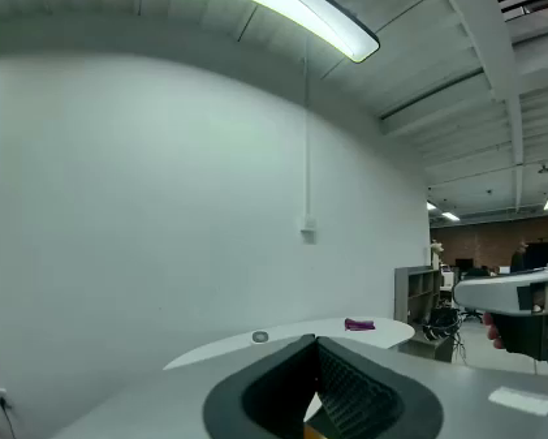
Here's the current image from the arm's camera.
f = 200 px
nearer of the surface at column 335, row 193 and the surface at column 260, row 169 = the surface at column 260, row 169
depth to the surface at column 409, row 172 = 209 cm
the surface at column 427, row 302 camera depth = 165 cm
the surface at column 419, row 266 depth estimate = 175 cm
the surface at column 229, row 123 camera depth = 114 cm
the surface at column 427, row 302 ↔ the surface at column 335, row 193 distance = 171 cm
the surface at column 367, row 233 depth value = 150 cm
